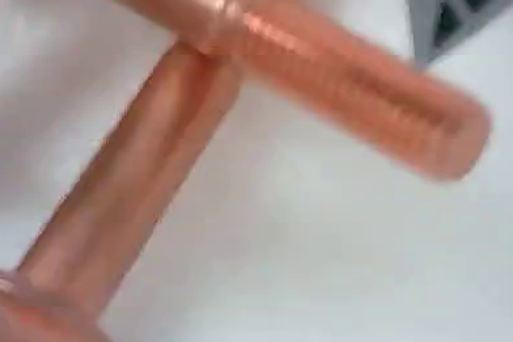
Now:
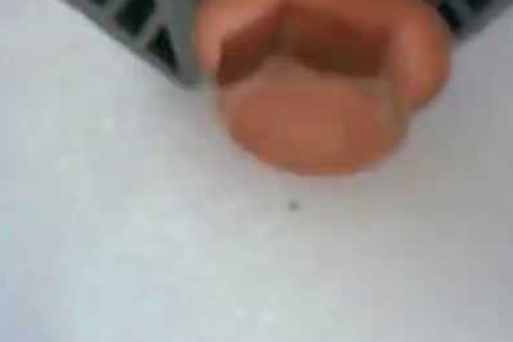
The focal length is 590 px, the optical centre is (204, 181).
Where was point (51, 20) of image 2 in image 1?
out of view
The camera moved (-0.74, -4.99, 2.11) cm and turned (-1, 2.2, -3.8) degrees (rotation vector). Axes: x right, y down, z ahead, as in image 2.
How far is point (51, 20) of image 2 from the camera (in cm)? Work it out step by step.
Same point in image 1: out of view, so can't triangulate
Estimated depth ≈ 11.5 cm
